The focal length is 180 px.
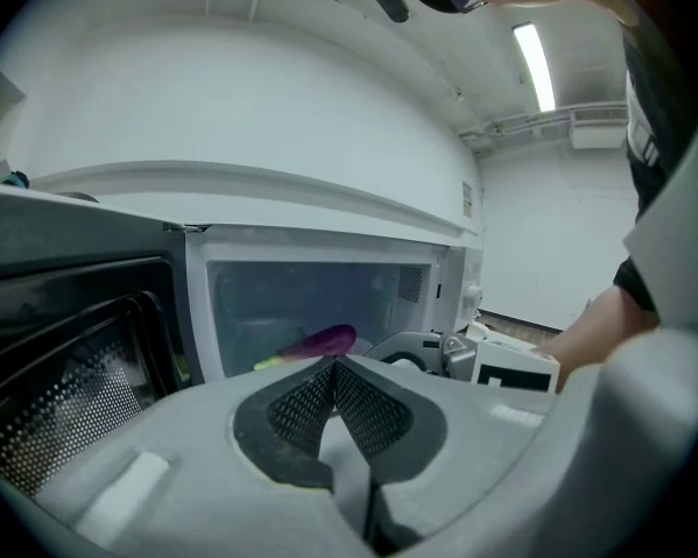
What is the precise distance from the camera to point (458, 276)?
0.26 m

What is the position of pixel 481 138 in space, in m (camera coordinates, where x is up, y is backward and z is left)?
(2.327, -2.075, -2.284)

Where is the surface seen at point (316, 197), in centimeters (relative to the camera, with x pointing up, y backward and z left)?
(62.7, -125.6, 24.6)

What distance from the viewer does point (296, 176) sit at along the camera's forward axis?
3.466 feet

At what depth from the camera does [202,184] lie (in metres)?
0.82

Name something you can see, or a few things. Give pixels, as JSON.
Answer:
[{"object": "purple eggplant", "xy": [317, 344]}]

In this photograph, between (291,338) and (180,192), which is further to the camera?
(180,192)

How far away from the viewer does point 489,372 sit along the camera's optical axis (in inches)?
4.05

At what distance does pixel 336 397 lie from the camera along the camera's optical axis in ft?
0.32

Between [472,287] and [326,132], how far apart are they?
4.682 ft

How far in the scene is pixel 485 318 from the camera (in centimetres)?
266.1

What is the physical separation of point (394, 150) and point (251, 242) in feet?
6.11

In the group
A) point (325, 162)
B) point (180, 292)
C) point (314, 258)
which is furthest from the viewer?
point (325, 162)

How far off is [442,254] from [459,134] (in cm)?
345.6

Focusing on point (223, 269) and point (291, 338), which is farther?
point (291, 338)

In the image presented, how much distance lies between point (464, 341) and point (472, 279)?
18.2cm

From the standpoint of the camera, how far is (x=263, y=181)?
3.376 ft

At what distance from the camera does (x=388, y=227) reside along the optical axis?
1704mm
